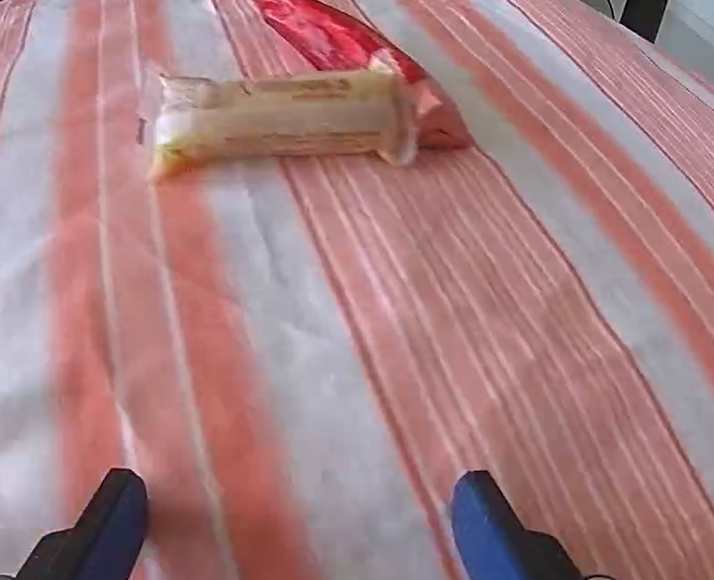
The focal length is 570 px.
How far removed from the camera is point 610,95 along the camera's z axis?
279mm

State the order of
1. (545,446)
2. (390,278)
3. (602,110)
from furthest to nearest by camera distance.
(602,110), (390,278), (545,446)

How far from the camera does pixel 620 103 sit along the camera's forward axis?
0.276 meters

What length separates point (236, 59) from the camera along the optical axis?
0.244 m

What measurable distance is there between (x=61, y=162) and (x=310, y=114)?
0.309 feet

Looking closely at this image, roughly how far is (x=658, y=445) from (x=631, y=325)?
43mm

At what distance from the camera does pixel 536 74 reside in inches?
11.06

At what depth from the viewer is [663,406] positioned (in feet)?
0.503

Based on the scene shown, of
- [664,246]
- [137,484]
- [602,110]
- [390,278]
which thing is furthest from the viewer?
[602,110]

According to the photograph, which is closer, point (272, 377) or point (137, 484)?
point (137, 484)

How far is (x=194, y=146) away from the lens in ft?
0.588

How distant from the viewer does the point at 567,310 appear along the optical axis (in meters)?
0.172

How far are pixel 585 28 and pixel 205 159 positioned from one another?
0.278 metres

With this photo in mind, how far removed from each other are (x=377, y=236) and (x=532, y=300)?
0.053 meters

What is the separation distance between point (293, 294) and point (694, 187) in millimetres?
205

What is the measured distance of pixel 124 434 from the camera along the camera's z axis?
0.125 m

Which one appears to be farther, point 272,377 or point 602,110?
point 602,110

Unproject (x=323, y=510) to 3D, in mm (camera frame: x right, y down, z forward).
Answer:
(-7, 50, 121)

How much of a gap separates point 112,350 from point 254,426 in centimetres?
4.4

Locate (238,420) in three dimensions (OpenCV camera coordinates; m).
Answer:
(-0.029, 0.032, 0.133)

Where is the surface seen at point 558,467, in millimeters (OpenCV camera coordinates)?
(54, 45, 136)

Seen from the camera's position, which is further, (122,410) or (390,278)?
(390,278)

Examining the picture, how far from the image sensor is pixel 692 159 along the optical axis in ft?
0.826
